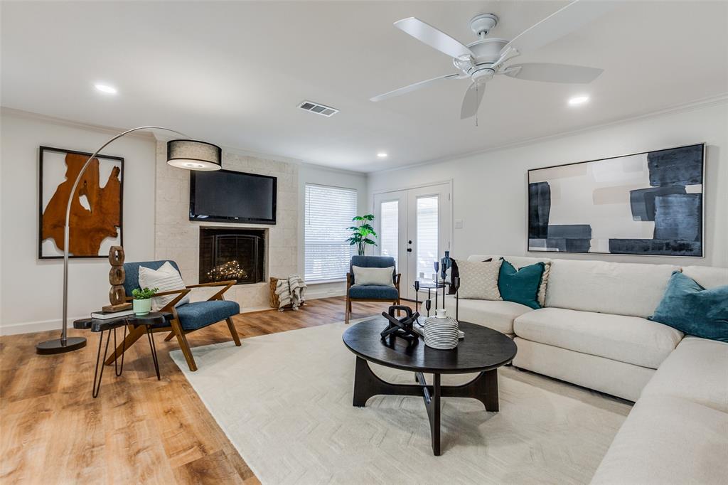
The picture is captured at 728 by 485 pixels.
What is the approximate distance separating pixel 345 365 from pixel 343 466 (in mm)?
1239

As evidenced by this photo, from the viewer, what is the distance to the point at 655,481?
84 cm

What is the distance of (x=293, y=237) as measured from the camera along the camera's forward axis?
5.50 meters

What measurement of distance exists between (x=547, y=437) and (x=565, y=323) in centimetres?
101

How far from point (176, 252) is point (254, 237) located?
117 centimetres

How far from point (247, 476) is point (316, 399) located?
0.74 metres

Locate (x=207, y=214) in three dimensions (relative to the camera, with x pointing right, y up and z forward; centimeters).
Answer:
(-224, 40, 464)

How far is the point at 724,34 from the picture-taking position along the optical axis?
6.64 ft

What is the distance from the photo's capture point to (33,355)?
2.88m

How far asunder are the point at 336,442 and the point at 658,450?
1344mm

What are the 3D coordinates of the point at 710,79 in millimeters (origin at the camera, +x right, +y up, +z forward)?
(2772, 1305, 2588)

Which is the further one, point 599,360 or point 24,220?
point 24,220

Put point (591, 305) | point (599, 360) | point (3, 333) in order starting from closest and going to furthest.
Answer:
point (599, 360), point (591, 305), point (3, 333)

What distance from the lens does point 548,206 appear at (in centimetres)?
395

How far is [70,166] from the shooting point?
12.2 feet

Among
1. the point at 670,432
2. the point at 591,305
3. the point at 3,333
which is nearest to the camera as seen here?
the point at 670,432

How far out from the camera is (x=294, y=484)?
142cm

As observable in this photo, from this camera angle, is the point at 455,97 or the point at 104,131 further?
the point at 104,131

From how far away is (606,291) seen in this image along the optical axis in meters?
2.85

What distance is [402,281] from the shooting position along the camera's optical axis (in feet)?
19.2

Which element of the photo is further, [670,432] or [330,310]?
[330,310]

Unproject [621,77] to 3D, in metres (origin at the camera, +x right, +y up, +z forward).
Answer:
(2.05, 1.31, 2.57)

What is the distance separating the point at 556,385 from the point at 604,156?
2.61m
